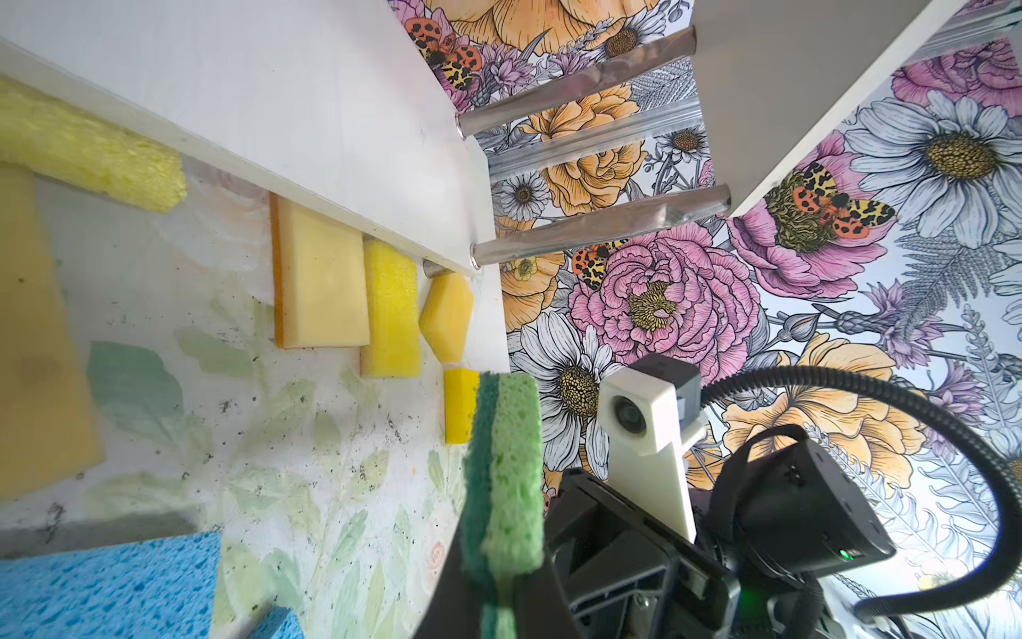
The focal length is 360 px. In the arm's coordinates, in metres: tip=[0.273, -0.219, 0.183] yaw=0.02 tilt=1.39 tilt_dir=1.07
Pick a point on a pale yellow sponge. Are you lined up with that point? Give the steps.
Pale yellow sponge: pixel (133, 163)
Spot straight below the gripper: (78, 530)
Offset right in the image ≈ -0.061 m (as if seen from straight overhead; perspective puts the point's pixel right of the landing spot)
Offset up in the image ≈ 0.116 m
Image right, in the arm's axes = (cos(yaw), sin(yaw)) = (cos(0.02), sin(0.02)) = (1.000, 0.020)
Image up, in the arm's axes = (-sin(yaw), cos(yaw)) = (-0.020, 1.000)
Move = offset right * image right + offset up * image up = -0.061 * (1.000, 0.020) + 0.116 * (-0.020, 1.000) = (-0.063, 0.115) m
Goal = tip + move = (0.273, -0.219) + (-0.063, 0.115) = (0.210, -0.104) m
Length of the move = sqrt((-0.063)^2 + 0.115^2) = 0.131 m
Lined up (within 0.02 m)? 0.131 >= 0.02, so no
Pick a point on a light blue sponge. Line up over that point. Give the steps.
Light blue sponge: pixel (136, 591)
Spot straight below the gripper: (78, 530)
Offset right in the image ≈ 0.019 m
Offset up in the image ≈ -0.019 m
Image right, in the arm's axes = (cos(yaw), sin(yaw)) = (cos(0.02), sin(0.02)) = (1.000, 0.020)
Image up, in the arm's axes = (-sin(yaw), cos(yaw)) = (-0.020, 1.000)
Move = offset right * image right + offset up * image up = 0.019 * (1.000, 0.020) + (-0.019) * (-0.020, 1.000) = (0.019, -0.019) m
Goal = tip + move = (0.273, -0.219) + (0.019, -0.019) = (0.292, -0.238) m
Length of the move = sqrt(0.019^2 + (-0.019)^2) = 0.027 m
Lined up before the move (within 0.02 m)? 0.027 >= 0.02, so no
